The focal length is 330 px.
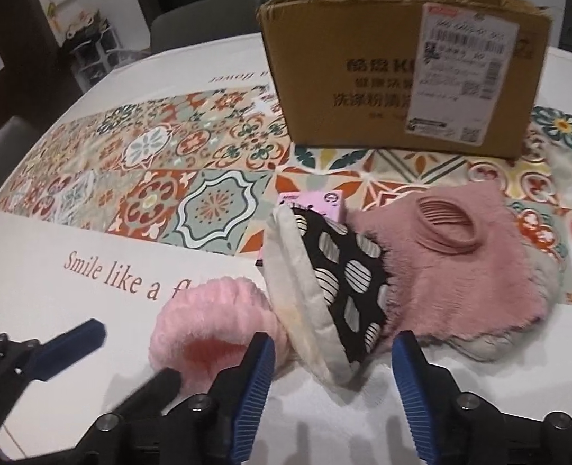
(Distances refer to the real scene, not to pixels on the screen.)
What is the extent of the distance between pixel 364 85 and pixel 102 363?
32.2 centimetres

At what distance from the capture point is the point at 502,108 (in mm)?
217

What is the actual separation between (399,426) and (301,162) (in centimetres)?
24.6

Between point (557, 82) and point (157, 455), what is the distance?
0.610 m

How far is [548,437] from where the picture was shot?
0.160 feet

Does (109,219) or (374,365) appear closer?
(374,365)

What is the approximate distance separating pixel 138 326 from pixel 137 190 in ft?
0.599

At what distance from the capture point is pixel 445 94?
0.756 ft

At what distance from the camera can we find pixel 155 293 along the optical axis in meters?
0.262

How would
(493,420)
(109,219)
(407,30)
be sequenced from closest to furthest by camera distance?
(493,420) → (407,30) → (109,219)

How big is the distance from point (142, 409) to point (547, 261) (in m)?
0.246

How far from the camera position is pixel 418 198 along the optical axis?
0.767 feet

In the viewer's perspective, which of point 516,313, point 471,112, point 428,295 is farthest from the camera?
point 471,112

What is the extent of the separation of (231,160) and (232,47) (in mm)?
440

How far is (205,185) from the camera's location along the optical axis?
33.2cm

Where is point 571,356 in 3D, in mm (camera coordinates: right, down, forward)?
(187, 81, 142)

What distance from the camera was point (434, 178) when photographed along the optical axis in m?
0.265

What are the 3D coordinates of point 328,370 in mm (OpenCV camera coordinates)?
(21, 71, 156)

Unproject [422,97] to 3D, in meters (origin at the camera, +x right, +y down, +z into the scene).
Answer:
(0.110, -0.116, 0.240)

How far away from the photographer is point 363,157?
301 mm

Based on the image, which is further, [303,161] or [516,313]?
[303,161]

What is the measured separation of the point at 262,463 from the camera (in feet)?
0.531
